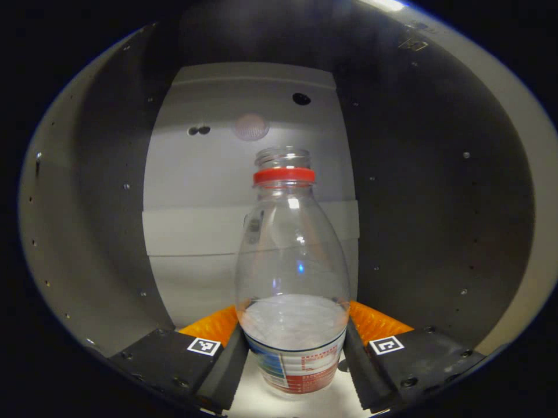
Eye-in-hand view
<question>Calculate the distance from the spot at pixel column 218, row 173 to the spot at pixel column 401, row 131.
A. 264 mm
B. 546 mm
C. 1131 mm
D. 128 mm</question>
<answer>A</answer>
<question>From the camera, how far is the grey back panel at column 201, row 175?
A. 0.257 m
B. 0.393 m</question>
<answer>A</answer>
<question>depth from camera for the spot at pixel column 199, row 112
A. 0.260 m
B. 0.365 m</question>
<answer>A</answer>
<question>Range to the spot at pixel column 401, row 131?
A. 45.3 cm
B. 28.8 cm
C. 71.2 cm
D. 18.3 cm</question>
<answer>D</answer>
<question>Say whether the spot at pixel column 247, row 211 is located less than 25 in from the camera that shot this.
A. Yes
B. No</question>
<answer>A</answer>
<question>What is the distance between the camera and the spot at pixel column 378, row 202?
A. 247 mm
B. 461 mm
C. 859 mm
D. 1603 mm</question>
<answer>A</answer>
